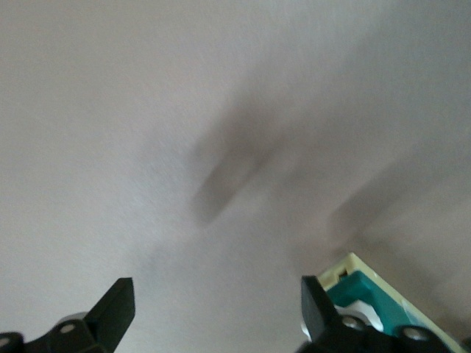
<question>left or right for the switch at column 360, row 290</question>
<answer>right</answer>
